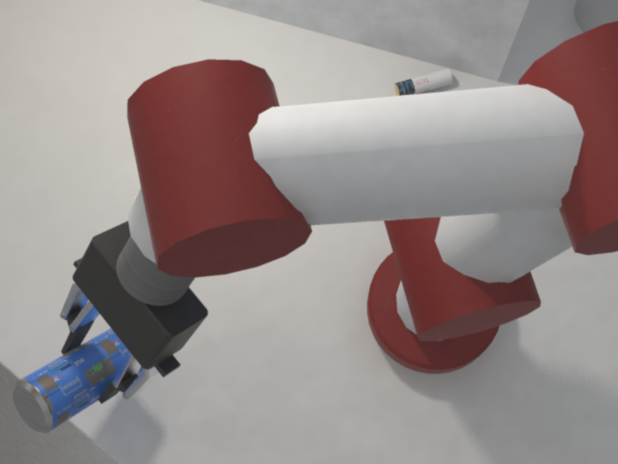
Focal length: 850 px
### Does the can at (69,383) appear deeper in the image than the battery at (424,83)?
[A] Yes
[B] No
B

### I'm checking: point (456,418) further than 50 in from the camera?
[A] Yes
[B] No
B

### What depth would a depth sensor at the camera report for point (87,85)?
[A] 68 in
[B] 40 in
B

